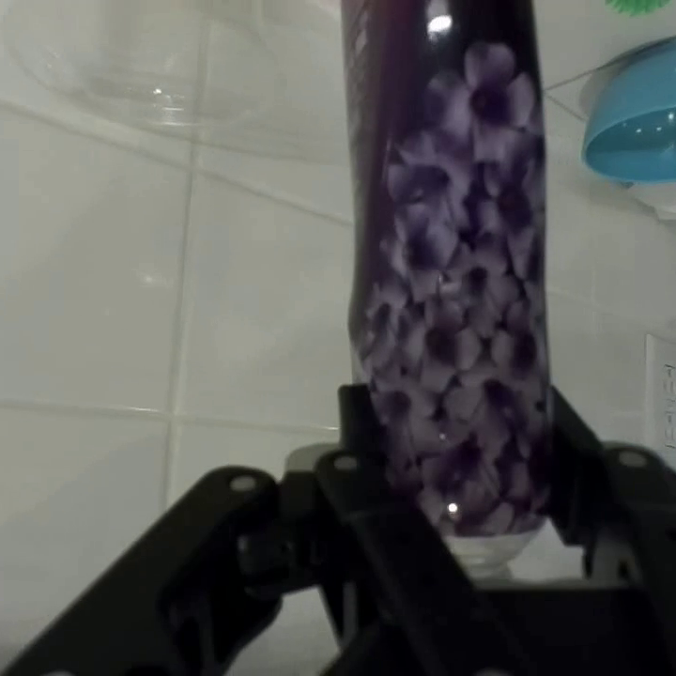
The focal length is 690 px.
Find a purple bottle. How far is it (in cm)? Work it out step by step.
Pixel: (446, 120)
Opposite edges: (353, 289), (544, 285)
Size in the image = sqrt((544 - 353)**2 + (289 - 285)**2) = 191 px
True size ~ 4.1 cm
Depth = focal length * true size / size in the image = 690 * 4.1 / 191 = 14.8 cm
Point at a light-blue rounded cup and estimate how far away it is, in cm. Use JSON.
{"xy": [671, 142], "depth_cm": 41.9}
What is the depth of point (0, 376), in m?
0.250
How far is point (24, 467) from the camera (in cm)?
25.2
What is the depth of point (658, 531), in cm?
9.7
